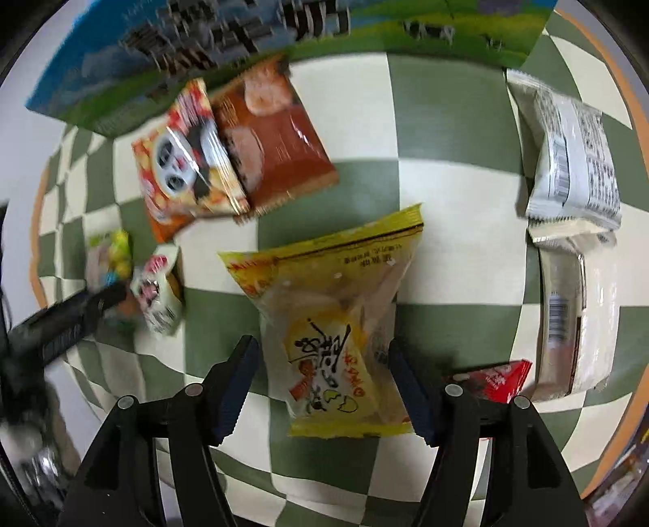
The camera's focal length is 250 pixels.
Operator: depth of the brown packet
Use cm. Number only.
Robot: 11
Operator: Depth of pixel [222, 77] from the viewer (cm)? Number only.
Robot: 12
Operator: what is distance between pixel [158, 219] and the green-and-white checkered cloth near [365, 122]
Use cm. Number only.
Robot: 13
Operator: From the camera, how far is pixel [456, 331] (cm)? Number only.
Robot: 11
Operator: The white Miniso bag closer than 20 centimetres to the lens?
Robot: not visible
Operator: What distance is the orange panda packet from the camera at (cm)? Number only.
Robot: 11
